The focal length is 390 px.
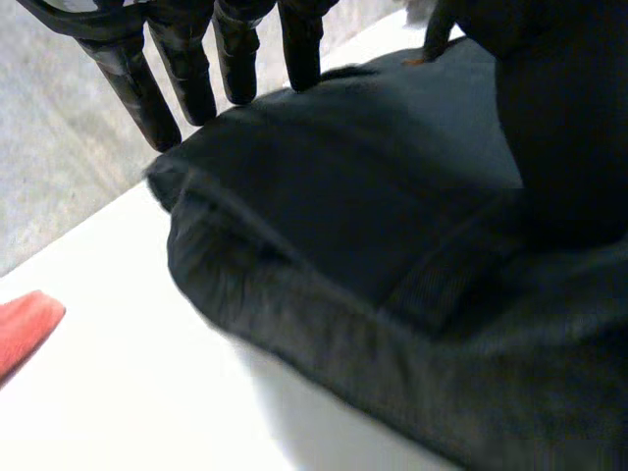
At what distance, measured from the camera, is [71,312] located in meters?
0.296

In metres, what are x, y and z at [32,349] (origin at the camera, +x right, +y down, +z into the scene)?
(-0.197, 0.078, 0.267)

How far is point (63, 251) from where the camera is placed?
470 mm

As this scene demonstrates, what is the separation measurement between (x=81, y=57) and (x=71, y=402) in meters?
0.503

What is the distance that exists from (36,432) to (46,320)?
0.359 ft

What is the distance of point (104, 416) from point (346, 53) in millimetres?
641

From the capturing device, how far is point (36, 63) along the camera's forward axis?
19.60 inches

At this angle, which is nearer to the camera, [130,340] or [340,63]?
[130,340]

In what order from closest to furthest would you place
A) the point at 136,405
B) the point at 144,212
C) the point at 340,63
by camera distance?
the point at 136,405 < the point at 144,212 < the point at 340,63

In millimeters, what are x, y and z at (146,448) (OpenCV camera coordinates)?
(-71, 89, 162)

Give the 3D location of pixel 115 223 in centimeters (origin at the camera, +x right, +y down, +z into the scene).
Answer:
(-23.8, -1.9, 45.7)

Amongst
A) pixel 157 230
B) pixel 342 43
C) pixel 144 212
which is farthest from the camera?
pixel 342 43

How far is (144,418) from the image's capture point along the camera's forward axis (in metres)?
0.175

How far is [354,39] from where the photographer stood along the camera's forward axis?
0.740 m

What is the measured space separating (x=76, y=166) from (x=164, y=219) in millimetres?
269

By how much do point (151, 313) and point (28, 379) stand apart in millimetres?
90

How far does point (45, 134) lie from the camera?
1.699ft

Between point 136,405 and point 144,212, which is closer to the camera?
point 136,405

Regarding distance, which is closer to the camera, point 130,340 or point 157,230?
point 130,340

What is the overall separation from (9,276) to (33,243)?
0.170 feet

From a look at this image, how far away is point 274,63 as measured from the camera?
689 mm

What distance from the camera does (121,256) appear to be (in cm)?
34.6

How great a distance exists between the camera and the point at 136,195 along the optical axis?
529 mm
